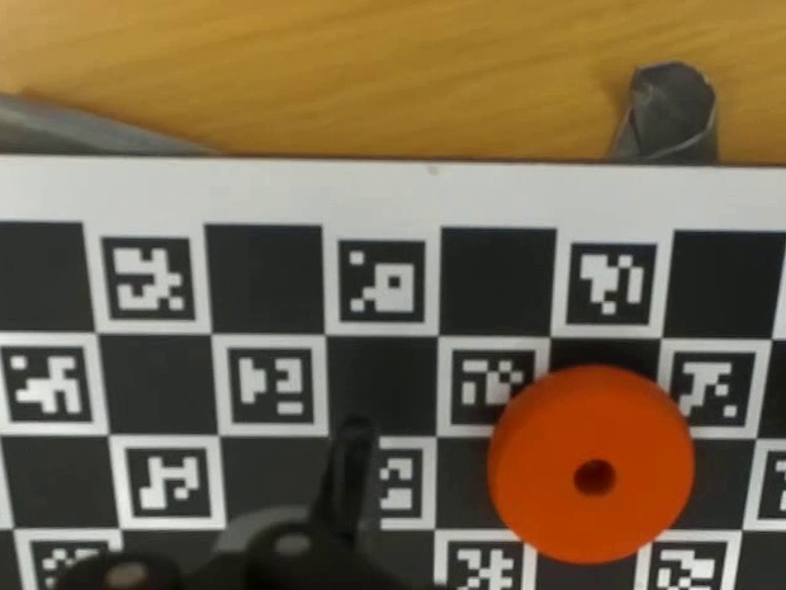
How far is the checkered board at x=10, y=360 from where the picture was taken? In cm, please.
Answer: 16.5 cm
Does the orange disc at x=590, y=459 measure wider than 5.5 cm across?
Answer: No
